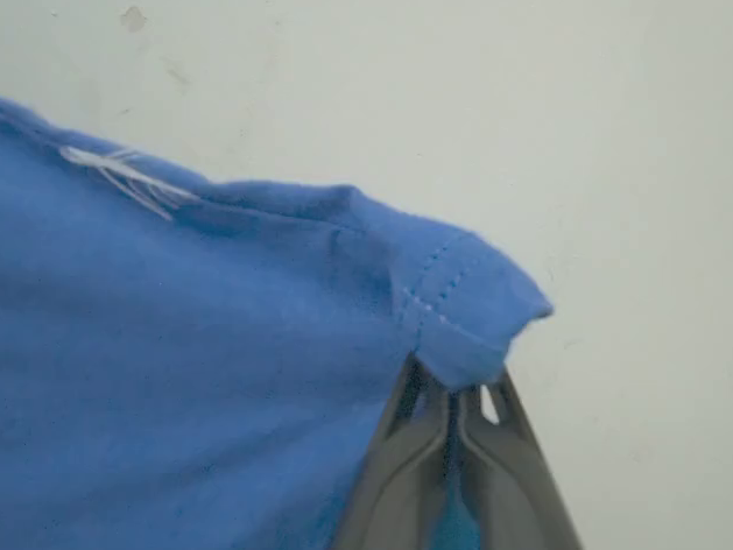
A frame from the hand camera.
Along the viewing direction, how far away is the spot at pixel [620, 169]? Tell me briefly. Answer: In camera coordinates, the spot at pixel [620, 169] has a depth of 35.9 centimetres.
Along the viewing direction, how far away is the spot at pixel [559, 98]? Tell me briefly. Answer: In camera coordinates, the spot at pixel [559, 98] has a depth of 36.9 centimetres.
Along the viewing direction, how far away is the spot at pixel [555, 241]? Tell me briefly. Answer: In camera coordinates, the spot at pixel [555, 241] has a depth of 37.3 centimetres.
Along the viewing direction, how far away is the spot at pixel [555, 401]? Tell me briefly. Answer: In camera coordinates, the spot at pixel [555, 401] has a depth of 38.4 centimetres.
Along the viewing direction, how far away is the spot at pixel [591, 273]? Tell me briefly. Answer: In camera coordinates, the spot at pixel [591, 273] has a depth of 36.8 centimetres.
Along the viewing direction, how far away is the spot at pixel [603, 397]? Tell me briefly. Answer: In camera coordinates, the spot at pixel [603, 397] has a depth of 37.4 centimetres.
